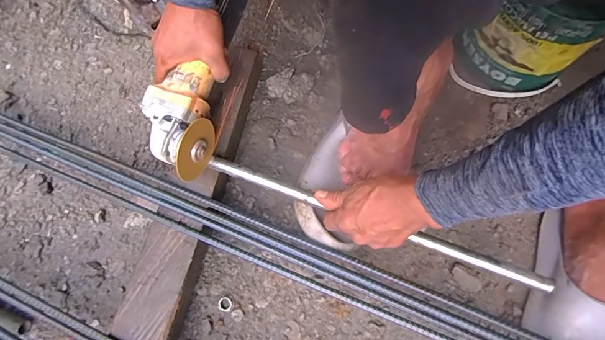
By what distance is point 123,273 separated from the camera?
53.1 centimetres

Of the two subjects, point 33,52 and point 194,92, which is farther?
point 33,52

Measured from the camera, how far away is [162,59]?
44.4 cm

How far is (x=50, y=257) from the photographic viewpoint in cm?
54.1

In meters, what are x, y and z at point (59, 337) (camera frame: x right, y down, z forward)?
(-0.345, 0.238, 0.501)

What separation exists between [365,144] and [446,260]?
8.07 inches

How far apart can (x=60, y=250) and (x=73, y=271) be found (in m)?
0.042

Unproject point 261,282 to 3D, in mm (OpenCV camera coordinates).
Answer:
(-59, 162, 508)

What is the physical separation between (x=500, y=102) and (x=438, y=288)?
31.2cm

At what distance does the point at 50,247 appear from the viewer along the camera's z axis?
545mm

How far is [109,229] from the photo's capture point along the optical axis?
0.552 m

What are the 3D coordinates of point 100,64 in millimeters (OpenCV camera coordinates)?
(-367, -192, 642)

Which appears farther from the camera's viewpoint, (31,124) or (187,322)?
(31,124)

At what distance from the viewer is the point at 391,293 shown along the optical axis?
1.640 feet

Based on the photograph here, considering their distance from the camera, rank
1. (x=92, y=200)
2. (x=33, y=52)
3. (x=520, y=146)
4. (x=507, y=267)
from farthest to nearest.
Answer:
(x=33, y=52) → (x=92, y=200) → (x=507, y=267) → (x=520, y=146)

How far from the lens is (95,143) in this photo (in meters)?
0.597

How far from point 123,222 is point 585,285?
63.9 centimetres

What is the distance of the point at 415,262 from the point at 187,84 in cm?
39.9

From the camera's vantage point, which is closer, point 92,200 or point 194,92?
point 194,92

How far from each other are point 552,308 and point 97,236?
25.50 inches

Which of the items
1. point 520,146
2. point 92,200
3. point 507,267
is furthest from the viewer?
point 92,200

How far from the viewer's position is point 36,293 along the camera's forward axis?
0.522 metres

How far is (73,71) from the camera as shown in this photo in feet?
2.114
